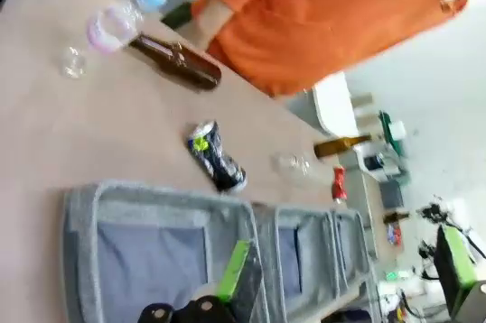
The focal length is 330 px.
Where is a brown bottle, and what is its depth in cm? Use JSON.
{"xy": [175, 59], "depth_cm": 49.3}
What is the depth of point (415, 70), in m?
3.043
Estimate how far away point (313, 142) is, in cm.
108.9
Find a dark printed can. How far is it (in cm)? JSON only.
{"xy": [226, 172], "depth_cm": 55.1}
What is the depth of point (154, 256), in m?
0.402
